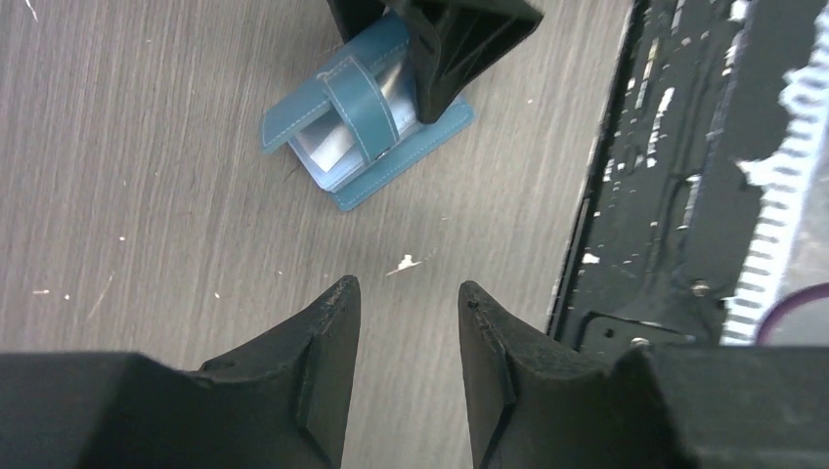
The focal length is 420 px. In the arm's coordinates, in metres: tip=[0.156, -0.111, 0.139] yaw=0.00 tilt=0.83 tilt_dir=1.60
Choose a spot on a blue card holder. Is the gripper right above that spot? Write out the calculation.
Blue card holder: at (358, 139)
Going straight down, the gripper lands at: (416, 256)
Gap right in the picture ≈ -0.025 m
Gap up in the picture ≈ 0.061 m
Picture right, in the arm's axes = (cos(yaw), sin(yaw)) = (cos(0.00), sin(0.00)) = (1.000, 0.000)
Picture up, in the arm's axes = (-sin(yaw), cos(yaw)) = (0.000, 1.000)
Move = gap right × picture right + gap up × picture up = -0.025 × (1.000, 0.000) + 0.061 × (0.000, 1.000) = (-0.025, 0.061) m
Target = tip + move = (0.156, -0.111) + (-0.025, 0.061) = (0.131, -0.050) m
Distance to move = √((-0.025)² + 0.061²) = 0.066 m
Lined up (within 0.02 m)? 0.066 ≥ 0.02, so no
